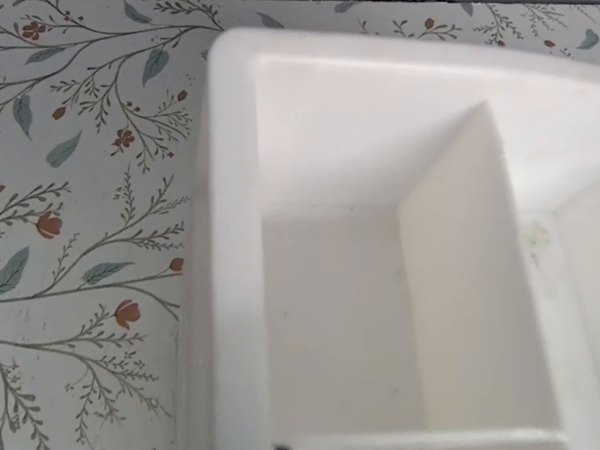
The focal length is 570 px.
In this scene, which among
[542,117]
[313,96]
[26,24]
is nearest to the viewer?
[313,96]

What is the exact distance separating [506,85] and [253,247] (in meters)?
0.09

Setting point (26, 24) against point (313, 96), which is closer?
point (313, 96)

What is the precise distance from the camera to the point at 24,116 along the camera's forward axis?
0.37 meters

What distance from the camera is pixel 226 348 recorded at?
97mm

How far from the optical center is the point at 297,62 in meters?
0.13

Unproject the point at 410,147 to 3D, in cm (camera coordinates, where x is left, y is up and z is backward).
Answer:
(-3.1, 2.2, -16.7)

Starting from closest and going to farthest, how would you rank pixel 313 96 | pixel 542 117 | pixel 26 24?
pixel 313 96 → pixel 542 117 → pixel 26 24

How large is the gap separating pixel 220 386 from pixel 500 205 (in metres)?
0.09

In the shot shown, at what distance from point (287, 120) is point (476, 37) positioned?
38.1cm

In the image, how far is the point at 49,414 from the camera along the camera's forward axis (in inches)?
12.69

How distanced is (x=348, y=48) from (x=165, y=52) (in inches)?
12.25

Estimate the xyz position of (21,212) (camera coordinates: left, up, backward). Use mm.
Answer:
(181, 8, -353)

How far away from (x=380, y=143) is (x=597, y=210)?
0.267 feet

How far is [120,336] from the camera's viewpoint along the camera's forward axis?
13.53 inches

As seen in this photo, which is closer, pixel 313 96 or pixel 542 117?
pixel 313 96

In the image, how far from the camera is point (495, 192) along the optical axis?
0.15m

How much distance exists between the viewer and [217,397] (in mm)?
95

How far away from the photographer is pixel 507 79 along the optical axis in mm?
150

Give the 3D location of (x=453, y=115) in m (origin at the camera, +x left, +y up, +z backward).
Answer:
(-0.041, 0.029, -0.157)

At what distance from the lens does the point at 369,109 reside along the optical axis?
0.15 meters
